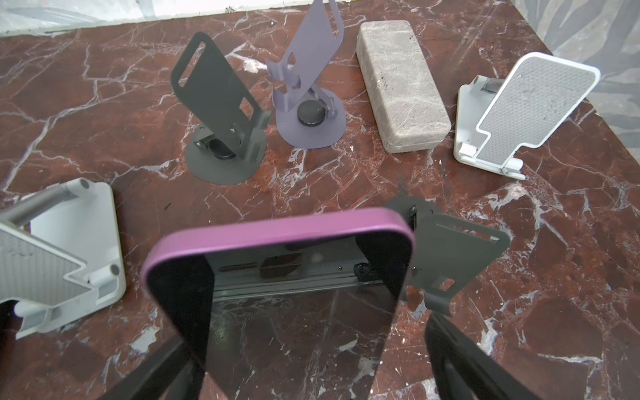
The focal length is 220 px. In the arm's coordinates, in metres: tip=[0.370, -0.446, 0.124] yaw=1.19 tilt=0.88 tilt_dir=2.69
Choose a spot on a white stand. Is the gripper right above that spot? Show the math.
White stand: pixel (510, 114)
Spot straight below the gripper: (307, 313)
Offset right in the image: about 0.186 m
Offset up in the image: about 0.162 m
Image right, in the arm's axes = (cos(yaw), sin(yaw)) = (cos(1.19), sin(1.19)) = (0.372, 0.928)
Image up, in the arm's axes = (-sin(yaw), cos(yaw)) = (-0.928, 0.372)
Move = offset right * image right + offset up * image up = 0.186 * (0.372, 0.928) + 0.162 * (-0.928, 0.372) = (-0.081, 0.233) m
Target = tip + move = (0.370, -0.446) + (-0.081, 0.233) = (0.289, -0.213) m
Distance to move = sqrt((-0.081)^2 + 0.233^2) = 0.247 m
Lined up (within 0.02 m)? 0.247 >= 0.02, so no
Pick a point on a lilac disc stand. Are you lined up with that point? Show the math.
Lilac disc stand: pixel (314, 45)
Spot straight below the gripper: (307, 313)
Offset right in the image: about -0.001 m
Offset up in the image: about 0.189 m
Image right, in the arm's axes = (cos(yaw), sin(yaw)) = (cos(1.19), sin(1.19)) = (0.372, 0.928)
Image up, in the arm's axes = (-sin(yaw), cos(yaw)) = (-0.928, 0.372)
Move = offset right * image right + offset up * image up = -0.001 * (0.372, 0.928) + 0.189 * (-0.928, 0.372) = (-0.176, 0.069) m
Target = tip + move = (0.370, -0.446) + (-0.176, 0.069) = (0.194, -0.377) m
Distance to move = sqrt((-0.176)^2 + 0.069^2) = 0.189 m
Lined up (within 0.02 m)? 0.189 >= 0.02, so no
